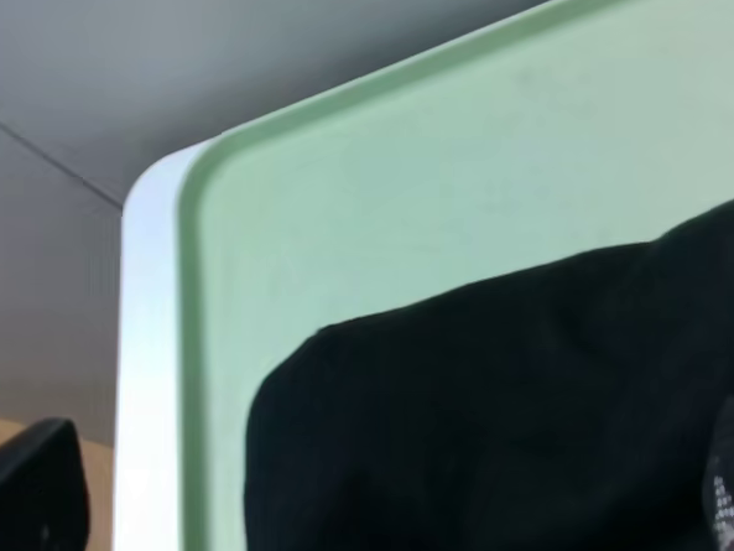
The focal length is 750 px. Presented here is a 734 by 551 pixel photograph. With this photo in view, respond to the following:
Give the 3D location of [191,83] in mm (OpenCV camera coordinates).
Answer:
(-83, -91, 357)

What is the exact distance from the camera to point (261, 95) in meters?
0.369

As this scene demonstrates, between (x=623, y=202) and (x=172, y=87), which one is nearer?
(x=623, y=202)

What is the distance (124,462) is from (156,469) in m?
0.017

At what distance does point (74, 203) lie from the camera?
42.5 centimetres

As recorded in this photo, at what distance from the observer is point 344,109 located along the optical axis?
1.123 feet

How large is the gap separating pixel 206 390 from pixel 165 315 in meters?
0.043

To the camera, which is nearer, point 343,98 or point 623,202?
point 623,202

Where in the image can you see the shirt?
(496, 412)

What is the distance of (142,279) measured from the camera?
1.134ft

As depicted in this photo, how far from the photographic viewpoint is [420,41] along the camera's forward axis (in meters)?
0.352

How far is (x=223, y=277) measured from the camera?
0.331 m

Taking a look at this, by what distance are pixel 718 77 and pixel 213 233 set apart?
0.216 m

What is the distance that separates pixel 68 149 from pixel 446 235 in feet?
0.675

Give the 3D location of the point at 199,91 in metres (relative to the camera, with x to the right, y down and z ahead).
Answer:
(-0.080, -0.089, 0.363)

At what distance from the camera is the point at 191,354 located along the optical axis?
0.316 meters

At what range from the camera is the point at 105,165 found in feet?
1.309
